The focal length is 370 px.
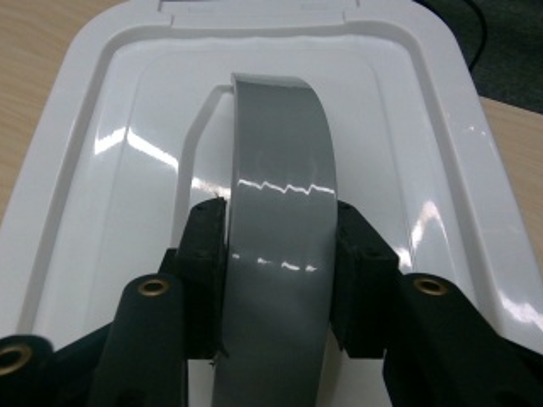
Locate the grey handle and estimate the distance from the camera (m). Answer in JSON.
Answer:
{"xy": [282, 211], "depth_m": 0.091}

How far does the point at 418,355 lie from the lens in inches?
2.52

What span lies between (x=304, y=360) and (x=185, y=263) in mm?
37

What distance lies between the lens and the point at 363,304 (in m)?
0.079

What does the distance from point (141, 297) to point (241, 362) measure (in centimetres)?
3.3

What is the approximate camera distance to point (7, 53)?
33.7 centimetres

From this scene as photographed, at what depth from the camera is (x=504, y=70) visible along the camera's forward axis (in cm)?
123.5

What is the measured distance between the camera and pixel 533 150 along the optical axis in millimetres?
304

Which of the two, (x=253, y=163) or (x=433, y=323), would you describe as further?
(x=253, y=163)

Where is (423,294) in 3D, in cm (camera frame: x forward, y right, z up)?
(7.4, 2.9, -1.7)

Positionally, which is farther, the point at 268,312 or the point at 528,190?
the point at 528,190

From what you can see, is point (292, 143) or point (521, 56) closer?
point (292, 143)

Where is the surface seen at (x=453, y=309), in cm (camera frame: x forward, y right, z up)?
(6.9, 3.3, -1.9)

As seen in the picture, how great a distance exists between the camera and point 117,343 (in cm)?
5.4

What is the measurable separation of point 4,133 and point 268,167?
12.06 inches

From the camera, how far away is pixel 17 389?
0.158 ft

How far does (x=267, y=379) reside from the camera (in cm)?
8.7

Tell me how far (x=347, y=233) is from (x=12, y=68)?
382mm
